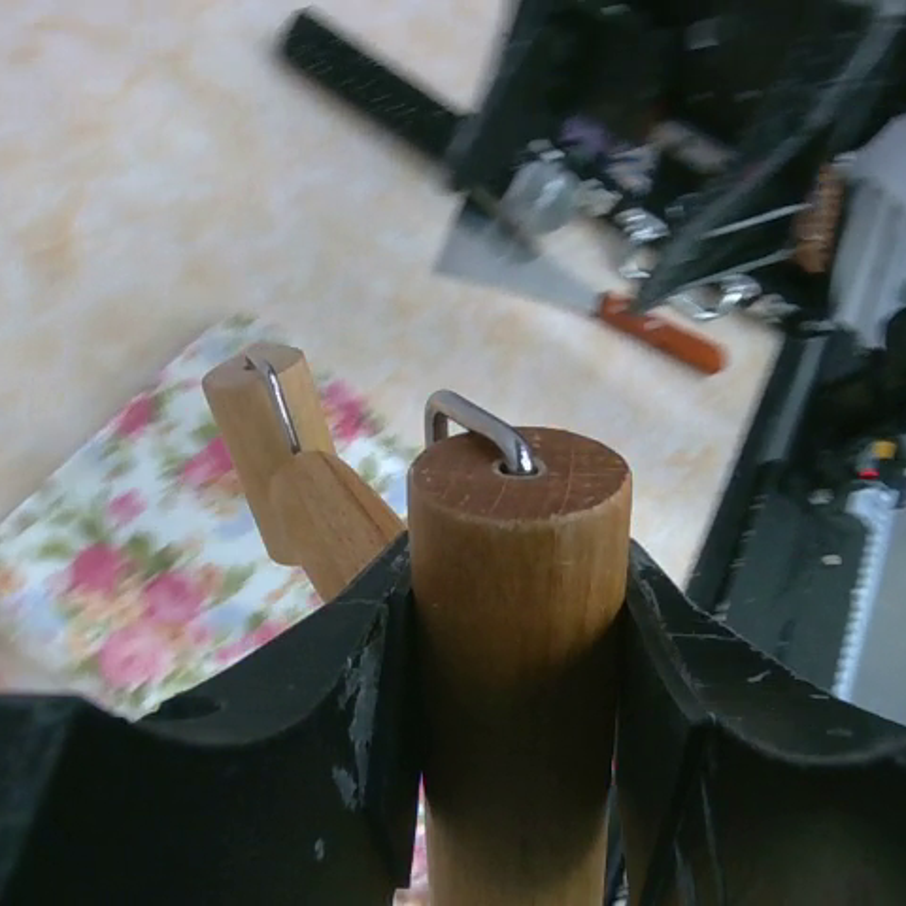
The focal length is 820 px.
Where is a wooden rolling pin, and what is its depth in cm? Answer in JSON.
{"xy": [516, 491], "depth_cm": 10.8}
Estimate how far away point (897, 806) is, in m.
0.040
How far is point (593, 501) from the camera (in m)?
0.105
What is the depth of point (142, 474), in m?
0.440
